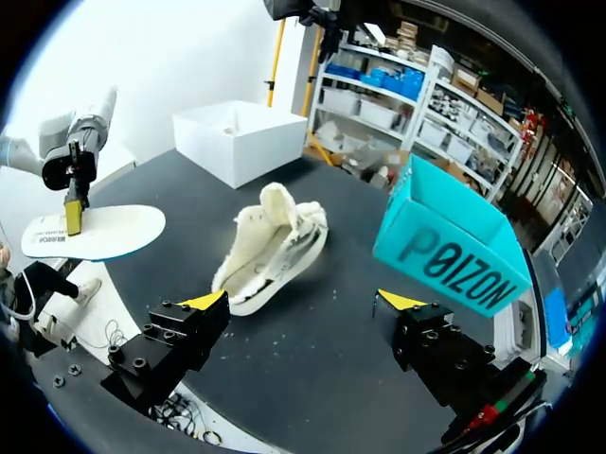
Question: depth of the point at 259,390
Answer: around 0.195 m

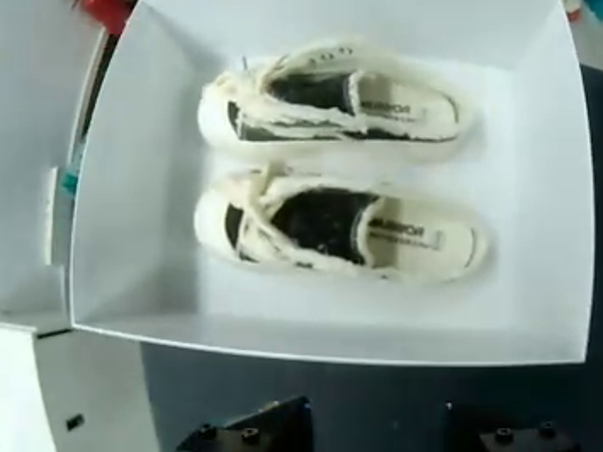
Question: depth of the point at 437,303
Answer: around 0.316 m

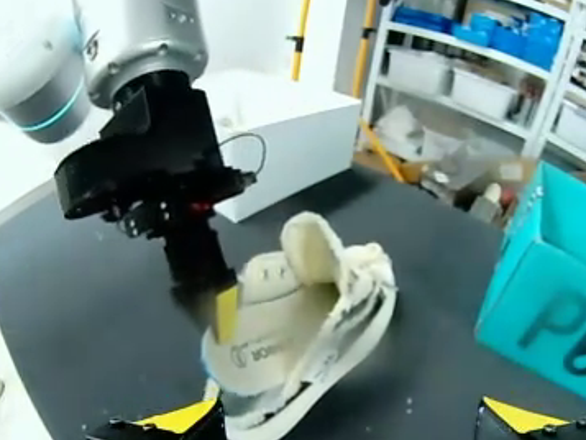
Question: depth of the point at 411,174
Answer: around 2.187 m

